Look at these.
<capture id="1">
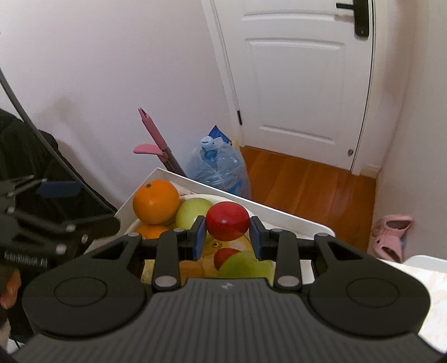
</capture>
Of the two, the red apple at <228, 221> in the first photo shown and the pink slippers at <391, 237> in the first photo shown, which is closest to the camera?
the red apple
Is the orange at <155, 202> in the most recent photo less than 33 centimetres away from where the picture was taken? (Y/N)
Y
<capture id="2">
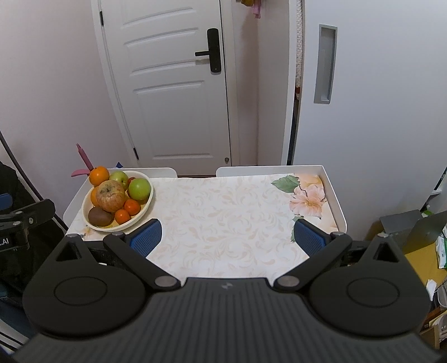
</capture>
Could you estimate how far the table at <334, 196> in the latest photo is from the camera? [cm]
roughly 42.3 centimetres
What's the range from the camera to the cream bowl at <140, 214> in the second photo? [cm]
roughly 42.0 centimetres
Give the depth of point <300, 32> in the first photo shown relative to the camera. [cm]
roughly 75.7 centimetres
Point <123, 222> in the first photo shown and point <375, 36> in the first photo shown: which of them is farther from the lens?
point <375, 36> in the first photo shown
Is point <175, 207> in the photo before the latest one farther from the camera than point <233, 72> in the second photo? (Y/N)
N
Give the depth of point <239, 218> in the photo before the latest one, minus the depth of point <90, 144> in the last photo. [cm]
-97.5 centimetres
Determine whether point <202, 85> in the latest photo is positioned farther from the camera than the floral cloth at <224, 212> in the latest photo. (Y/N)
Y
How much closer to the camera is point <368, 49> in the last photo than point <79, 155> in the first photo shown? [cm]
24.7 centimetres
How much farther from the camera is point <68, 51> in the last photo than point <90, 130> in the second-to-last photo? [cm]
14.9 centimetres
